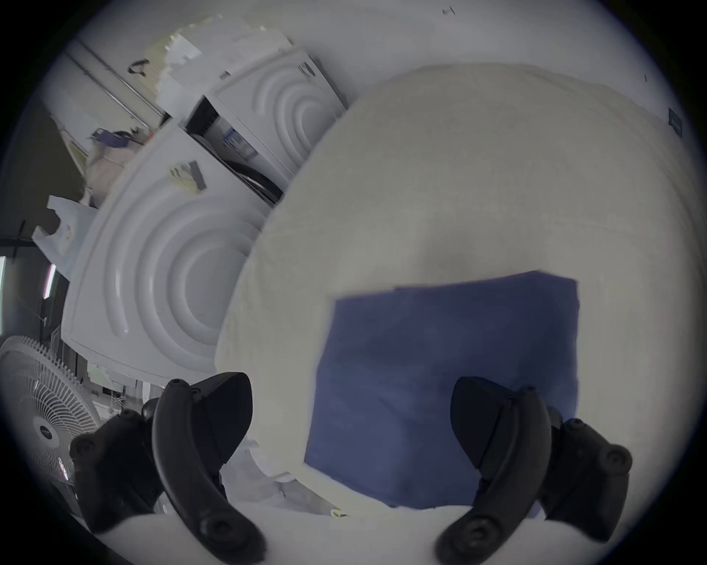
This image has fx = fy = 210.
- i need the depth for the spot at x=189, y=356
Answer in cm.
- Its depth is about 37.9 centimetres.
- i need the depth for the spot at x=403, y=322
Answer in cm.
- Its depth is about 18.6 centimetres.
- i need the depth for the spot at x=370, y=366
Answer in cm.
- Its depth is about 18.1 centimetres.
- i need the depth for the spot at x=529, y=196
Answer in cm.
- Its depth is about 17.3 centimetres.
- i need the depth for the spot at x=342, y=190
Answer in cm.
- Its depth is about 33.1 centimetres.
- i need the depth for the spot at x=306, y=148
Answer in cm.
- Its depth is about 60.8 centimetres.
